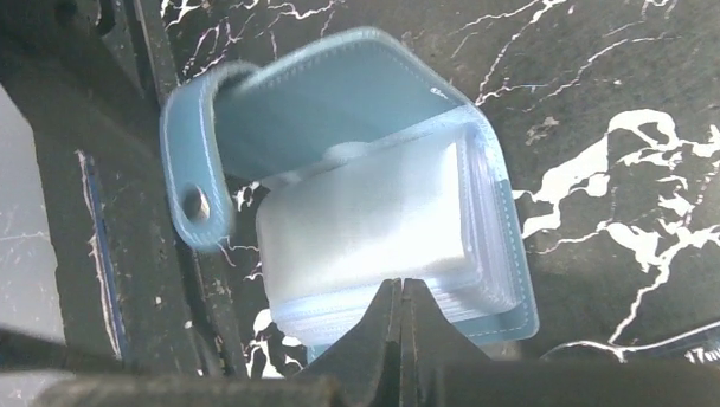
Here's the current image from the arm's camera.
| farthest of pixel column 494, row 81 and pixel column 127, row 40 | pixel column 127, row 40 |
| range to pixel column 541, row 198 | 18.2 centimetres |
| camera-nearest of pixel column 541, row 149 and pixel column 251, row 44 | pixel column 541, row 149 |
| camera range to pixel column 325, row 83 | 14.9 centimetres |
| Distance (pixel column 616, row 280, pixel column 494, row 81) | 8.7 centimetres |
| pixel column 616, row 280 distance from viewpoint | 16.4 centimetres |
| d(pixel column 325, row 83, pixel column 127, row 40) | 25.2 centimetres |
